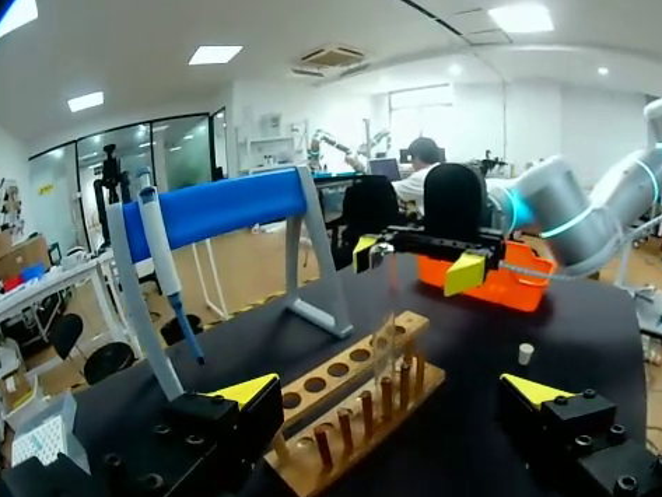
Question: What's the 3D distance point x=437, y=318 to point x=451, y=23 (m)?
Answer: Close to 3.440 m.

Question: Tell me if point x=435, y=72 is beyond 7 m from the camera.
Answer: no

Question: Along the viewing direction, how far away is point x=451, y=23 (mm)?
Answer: Estimated at 2405 mm.

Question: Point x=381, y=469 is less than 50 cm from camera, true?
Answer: yes

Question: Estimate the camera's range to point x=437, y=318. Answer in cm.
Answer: Maybe 48.9 cm.

